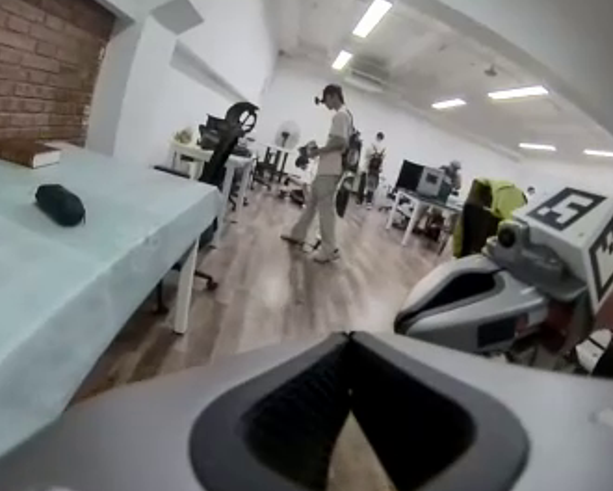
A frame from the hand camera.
Tell me the distance between the camera and point [255, 116]. I need it in metres. Answer in a sentence.
From the look of it, point [255, 116] is 1.39 m from the camera.
Point [563, 2] — depth (metres)? Answer in a sentence.
The distance from the camera to point [563, 2] is 1.08 m.
Which one is closer up, point [374, 170] or point [116, 320]? Answer in a sentence.
Comparing point [374, 170] and point [116, 320], the smaller distance from the camera belongs to point [116, 320].
